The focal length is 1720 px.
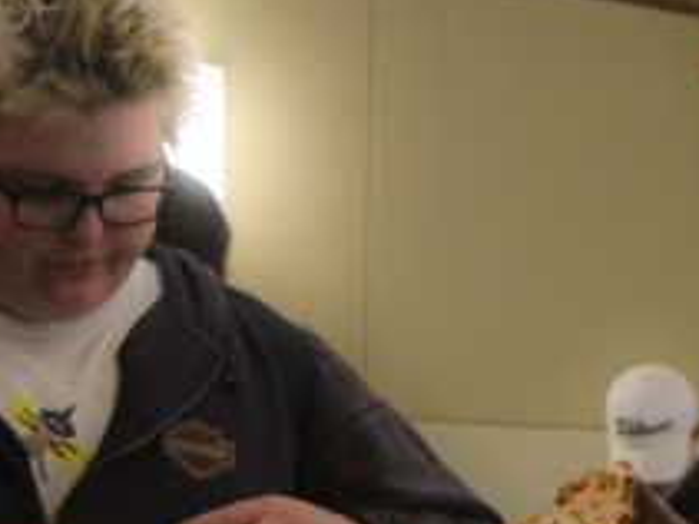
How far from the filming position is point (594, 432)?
4.89 m

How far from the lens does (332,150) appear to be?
4.46 m

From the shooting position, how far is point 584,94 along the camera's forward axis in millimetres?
4923

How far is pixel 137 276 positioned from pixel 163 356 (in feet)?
0.58

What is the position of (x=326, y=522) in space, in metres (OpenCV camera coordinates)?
(-0.03, 0.31, 2.06)

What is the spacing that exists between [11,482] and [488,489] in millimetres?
2710

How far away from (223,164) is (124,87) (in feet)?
6.83

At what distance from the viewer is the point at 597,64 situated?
16.3 ft

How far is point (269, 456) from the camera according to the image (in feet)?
7.38

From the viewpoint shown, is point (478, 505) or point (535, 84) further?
point (535, 84)

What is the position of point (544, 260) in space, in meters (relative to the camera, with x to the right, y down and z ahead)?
(0.55, 0.00, 4.83)

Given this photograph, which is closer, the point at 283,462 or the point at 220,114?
the point at 283,462

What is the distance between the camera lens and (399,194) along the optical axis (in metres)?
4.57

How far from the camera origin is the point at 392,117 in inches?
180

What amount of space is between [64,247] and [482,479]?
2.66 metres

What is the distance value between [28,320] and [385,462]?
51cm

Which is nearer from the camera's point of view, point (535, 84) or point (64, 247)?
point (64, 247)

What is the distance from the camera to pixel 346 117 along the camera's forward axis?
449cm

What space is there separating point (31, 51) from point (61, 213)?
21 cm

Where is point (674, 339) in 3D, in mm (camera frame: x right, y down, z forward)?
(969, 232, 5091)

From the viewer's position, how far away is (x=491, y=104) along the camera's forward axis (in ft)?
15.6
